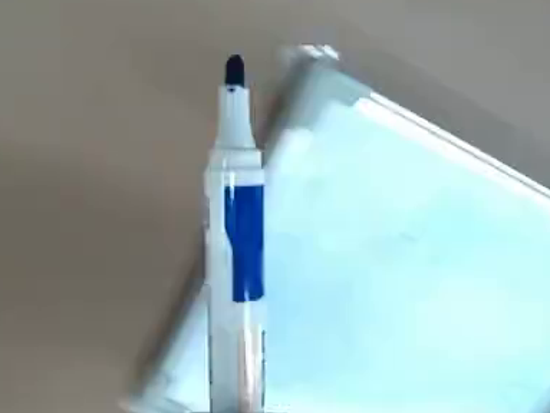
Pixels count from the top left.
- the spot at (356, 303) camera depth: 0.450 m
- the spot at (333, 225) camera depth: 0.409 m
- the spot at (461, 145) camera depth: 0.418 m
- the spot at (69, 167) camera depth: 0.344 m
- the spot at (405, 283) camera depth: 0.458 m
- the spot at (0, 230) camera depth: 0.346 m
